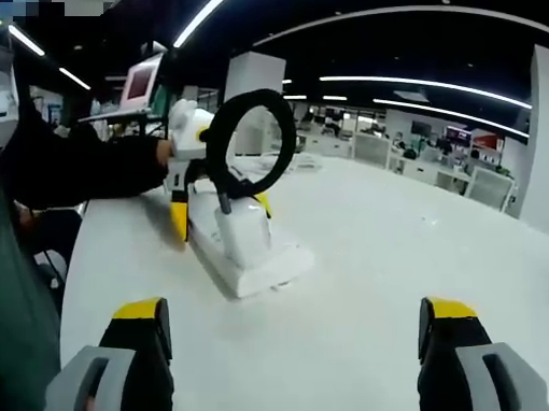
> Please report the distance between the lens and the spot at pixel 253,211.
The depth is 18.7 centimeters.
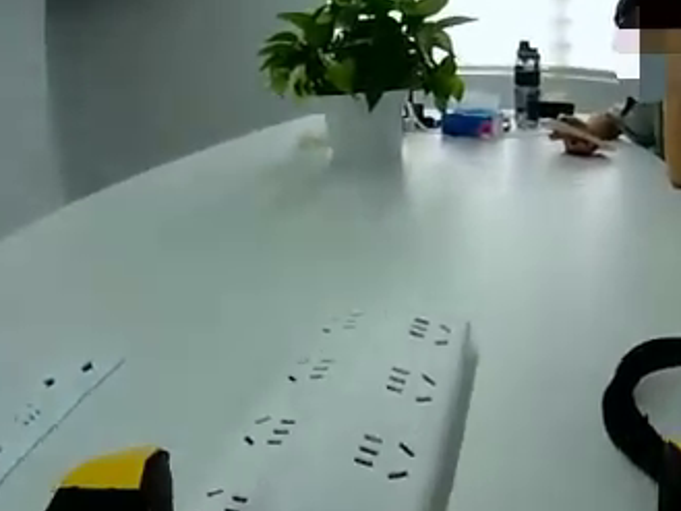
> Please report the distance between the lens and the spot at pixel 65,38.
The depth is 255.9 centimeters.
